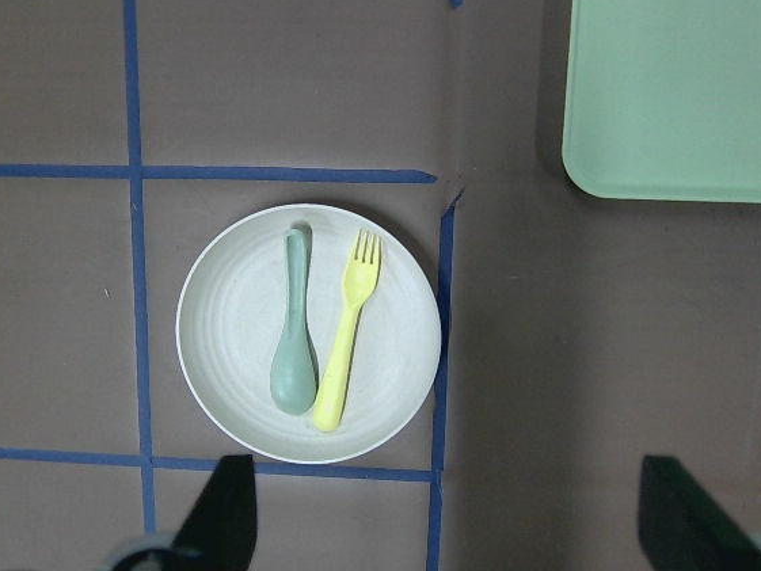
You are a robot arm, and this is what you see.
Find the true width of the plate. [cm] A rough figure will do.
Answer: 20 cm.
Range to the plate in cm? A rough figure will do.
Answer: 50 cm.
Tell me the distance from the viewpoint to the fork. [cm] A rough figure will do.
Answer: 48 cm.
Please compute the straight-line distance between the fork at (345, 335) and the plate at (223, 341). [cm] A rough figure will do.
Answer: 10 cm.
